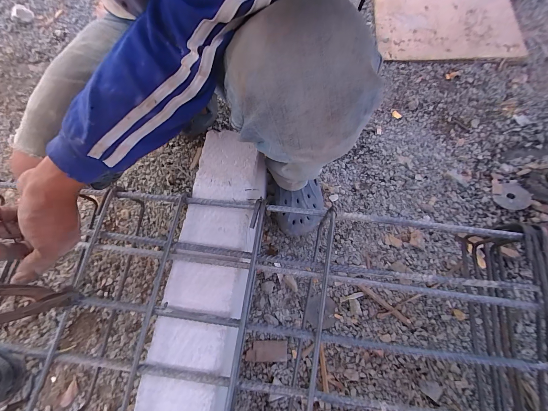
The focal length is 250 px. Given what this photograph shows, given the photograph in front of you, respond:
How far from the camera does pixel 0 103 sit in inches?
29.77

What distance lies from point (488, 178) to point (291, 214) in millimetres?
476

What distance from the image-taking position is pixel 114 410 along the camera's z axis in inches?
18.71

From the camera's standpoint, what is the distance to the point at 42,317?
0.537 m

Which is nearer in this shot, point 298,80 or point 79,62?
point 298,80

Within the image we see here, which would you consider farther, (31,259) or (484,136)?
(484,136)

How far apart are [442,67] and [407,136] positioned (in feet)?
0.730

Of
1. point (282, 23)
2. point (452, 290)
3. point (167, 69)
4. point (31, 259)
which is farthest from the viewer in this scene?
point (452, 290)

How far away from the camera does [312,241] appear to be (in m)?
0.564

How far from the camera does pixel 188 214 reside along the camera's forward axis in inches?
15.14

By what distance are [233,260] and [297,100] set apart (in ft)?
0.809

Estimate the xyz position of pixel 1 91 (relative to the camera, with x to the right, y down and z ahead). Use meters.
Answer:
(-0.856, -0.357, 0.768)

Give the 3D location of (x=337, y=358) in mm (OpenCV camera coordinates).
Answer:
(126, 303, 487)

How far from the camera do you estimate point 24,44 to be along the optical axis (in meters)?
0.832

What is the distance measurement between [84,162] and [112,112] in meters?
0.066

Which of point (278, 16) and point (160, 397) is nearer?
point (278, 16)

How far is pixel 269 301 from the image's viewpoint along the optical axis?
20.71 inches

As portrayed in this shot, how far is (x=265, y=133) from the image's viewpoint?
0.678 feet

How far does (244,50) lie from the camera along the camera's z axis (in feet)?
0.580

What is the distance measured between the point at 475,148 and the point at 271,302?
23.71 inches

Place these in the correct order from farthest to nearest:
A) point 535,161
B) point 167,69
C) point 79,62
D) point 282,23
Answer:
point 535,161, point 79,62, point 167,69, point 282,23

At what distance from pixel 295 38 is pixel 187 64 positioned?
131 millimetres

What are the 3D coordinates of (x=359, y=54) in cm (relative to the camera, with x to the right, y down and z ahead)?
(5.8, -10.3, 16.6)
